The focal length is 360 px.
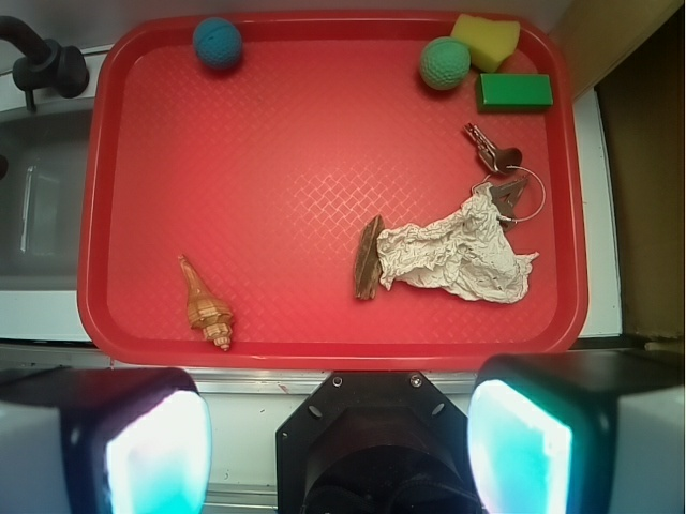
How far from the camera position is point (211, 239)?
0.989ft

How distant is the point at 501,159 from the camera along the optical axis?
11.54 inches

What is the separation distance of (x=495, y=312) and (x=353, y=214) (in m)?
0.143

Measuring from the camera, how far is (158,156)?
1.017 ft

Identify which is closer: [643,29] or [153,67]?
[643,29]

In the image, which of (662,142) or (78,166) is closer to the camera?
(662,142)

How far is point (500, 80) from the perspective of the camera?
29.5 centimetres

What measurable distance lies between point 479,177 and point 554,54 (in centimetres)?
13.2

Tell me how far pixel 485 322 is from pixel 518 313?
0.029m

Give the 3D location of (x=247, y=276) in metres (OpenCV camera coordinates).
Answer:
(-0.066, 0.012, 0.297)

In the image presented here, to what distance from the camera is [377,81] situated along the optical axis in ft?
1.026

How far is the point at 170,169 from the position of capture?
30.9cm

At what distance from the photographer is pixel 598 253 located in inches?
11.54

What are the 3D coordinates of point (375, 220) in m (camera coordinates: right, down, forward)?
(0.041, -0.035, 0.290)

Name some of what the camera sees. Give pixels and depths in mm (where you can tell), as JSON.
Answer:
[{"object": "ring", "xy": [500, 161]}, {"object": "yellow sponge", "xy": [486, 42], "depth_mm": 293}, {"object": "seashell", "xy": [207, 304], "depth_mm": 277}, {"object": "red tray", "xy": [108, 213], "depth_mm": 305}, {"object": "flat green block", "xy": [516, 92], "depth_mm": 294}, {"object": "blue grooved ball", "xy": [218, 42], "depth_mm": 293}]

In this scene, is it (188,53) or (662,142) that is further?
(188,53)

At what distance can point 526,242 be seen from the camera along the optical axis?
0.955ft

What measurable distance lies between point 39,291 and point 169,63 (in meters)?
0.246
